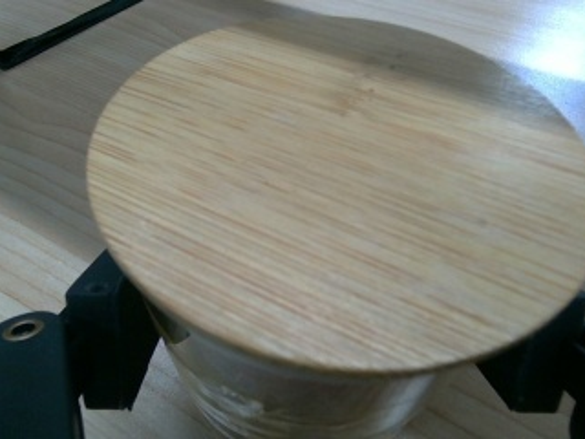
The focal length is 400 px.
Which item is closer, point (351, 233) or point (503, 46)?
point (351, 233)

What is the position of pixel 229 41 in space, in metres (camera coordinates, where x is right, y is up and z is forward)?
(-0.010, 0.028, 0.061)

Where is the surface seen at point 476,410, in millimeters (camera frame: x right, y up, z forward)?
(52, -54, 114)

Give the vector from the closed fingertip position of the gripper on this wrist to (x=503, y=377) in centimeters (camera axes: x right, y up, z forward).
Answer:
(3.7, -2.0, -3.9)

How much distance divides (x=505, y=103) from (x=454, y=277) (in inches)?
1.15

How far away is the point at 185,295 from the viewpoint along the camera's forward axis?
3.5 centimetres

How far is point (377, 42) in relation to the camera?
0.202ft

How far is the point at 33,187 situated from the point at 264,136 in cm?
15.2

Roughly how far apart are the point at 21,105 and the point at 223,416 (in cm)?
19.8

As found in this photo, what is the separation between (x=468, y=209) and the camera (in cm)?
4.2

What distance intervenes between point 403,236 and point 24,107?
8.64 inches

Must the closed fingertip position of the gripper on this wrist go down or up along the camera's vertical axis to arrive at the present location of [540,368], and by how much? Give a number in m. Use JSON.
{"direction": "down", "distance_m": 0.017}

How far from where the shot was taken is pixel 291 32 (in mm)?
63

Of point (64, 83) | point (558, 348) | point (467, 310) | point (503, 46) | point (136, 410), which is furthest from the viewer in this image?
point (503, 46)

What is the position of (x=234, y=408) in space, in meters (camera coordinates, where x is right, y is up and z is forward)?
(-0.010, -0.032, 0.066)

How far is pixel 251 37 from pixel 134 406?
0.332 ft

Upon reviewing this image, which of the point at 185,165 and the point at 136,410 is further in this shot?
the point at 136,410

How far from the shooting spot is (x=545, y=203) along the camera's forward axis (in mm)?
43

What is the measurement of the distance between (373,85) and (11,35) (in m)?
0.279

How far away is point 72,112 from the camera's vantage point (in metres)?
0.191

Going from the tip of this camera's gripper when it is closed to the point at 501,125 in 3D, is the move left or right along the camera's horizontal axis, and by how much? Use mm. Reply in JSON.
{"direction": "right", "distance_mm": 24}

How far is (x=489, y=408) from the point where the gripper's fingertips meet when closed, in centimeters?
7.0

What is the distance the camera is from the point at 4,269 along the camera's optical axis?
133 millimetres

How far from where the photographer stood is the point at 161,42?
23.8cm

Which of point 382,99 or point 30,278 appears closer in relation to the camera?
point 382,99

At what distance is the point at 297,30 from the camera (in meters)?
0.063

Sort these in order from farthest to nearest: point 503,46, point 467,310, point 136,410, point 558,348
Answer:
point 503,46 > point 136,410 > point 558,348 > point 467,310
